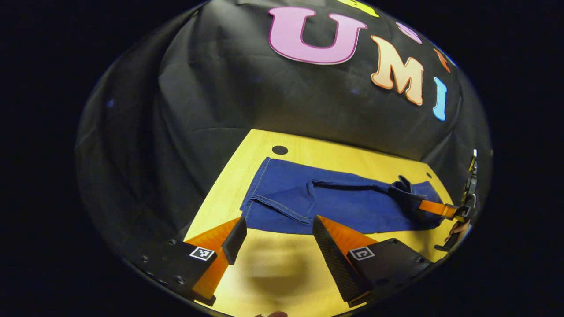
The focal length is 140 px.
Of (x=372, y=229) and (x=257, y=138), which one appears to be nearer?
(x=372, y=229)

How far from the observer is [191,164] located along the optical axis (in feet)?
1.93

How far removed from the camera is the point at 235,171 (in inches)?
14.16

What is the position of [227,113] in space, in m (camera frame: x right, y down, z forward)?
(-0.212, -0.211, 0.493)

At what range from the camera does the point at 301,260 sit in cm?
18.0

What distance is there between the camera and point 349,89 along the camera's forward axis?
38.2 centimetres

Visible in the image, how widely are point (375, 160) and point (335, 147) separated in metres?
0.19

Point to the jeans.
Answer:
(325, 203)

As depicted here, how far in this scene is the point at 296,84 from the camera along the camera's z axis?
397 millimetres

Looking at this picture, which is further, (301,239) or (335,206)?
(335,206)

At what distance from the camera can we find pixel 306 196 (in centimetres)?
30.9

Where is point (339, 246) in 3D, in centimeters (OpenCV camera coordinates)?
(4.2, 7.1, 8.0)

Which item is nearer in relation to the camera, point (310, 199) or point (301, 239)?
point (301, 239)

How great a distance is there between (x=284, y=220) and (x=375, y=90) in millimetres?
544

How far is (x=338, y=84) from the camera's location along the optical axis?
0.38 m

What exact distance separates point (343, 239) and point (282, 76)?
48.2 centimetres

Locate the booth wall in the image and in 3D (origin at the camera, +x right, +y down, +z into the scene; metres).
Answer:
(246, 88), at (-0.122, -0.285, 0.417)

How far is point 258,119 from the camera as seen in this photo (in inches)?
20.22

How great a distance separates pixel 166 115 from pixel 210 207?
19.89 inches
